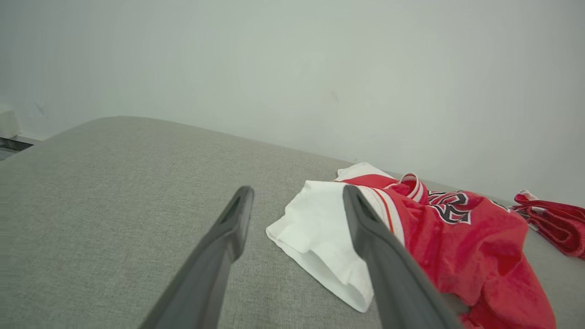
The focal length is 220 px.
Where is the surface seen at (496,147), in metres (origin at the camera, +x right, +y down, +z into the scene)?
(0.688, -0.037, 0.727)

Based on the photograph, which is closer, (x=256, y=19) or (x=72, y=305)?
(x=72, y=305)

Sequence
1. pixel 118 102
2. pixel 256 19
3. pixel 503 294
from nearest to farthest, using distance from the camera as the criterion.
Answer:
pixel 503 294 < pixel 256 19 < pixel 118 102

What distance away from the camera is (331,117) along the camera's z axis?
2.198 feet

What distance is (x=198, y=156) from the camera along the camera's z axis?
0.32 m

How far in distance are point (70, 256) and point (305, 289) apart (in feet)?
0.61

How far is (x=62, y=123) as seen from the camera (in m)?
0.67

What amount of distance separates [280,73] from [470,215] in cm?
52.9

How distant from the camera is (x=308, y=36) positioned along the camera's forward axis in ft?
1.86

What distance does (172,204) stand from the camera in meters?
0.23

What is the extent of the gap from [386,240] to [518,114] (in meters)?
0.93

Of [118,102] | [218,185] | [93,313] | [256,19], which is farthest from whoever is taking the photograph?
[118,102]

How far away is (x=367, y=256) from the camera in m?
0.07

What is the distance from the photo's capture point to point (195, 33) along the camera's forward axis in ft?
1.83

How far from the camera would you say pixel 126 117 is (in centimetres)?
42.0

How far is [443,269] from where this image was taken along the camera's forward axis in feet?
0.63

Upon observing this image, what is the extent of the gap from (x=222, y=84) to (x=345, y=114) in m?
0.36

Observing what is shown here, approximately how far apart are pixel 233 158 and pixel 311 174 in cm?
12.0

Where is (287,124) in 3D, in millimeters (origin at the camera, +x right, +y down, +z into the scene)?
(-11, -100, 678)

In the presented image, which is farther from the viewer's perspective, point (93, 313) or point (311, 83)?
point (311, 83)

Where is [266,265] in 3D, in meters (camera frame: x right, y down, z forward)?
(-0.021, 0.093, 0.196)

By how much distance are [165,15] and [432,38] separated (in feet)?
2.23

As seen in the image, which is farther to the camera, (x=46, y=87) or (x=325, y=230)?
(x=46, y=87)
